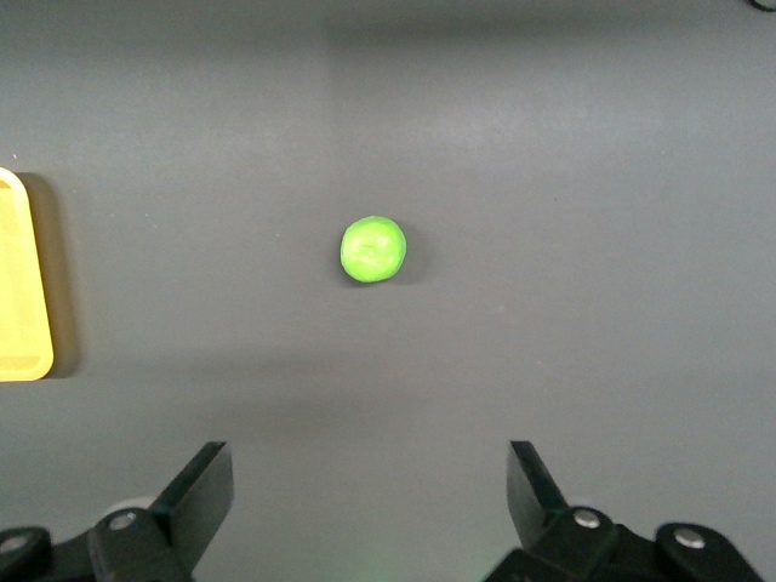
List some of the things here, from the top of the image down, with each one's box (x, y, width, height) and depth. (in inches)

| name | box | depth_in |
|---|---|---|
| yellow plastic tray | [0, 167, 53, 215] | 23.9 |
| green ball | [341, 216, 65, 67] | 20.5 |

